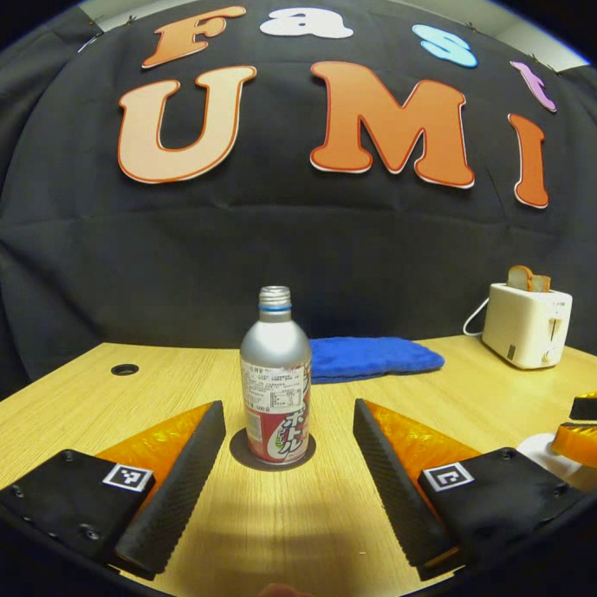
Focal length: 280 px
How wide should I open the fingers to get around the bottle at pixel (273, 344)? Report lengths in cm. about 5.2 cm
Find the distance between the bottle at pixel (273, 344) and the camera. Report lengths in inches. about 7.6 in
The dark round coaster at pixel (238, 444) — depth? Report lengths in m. about 0.237 m
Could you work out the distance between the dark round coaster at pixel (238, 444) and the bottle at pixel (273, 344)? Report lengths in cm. about 14.3 cm
